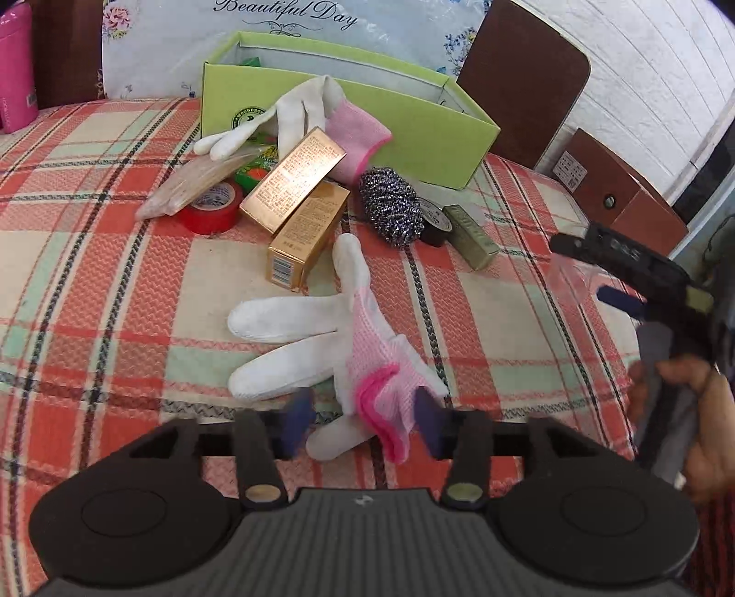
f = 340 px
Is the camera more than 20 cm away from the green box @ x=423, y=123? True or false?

true

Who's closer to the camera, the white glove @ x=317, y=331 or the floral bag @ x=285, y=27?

the white glove

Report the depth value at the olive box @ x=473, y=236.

27.5 cm

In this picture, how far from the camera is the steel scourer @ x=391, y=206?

24.7 cm

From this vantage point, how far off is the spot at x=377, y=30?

31.2 cm

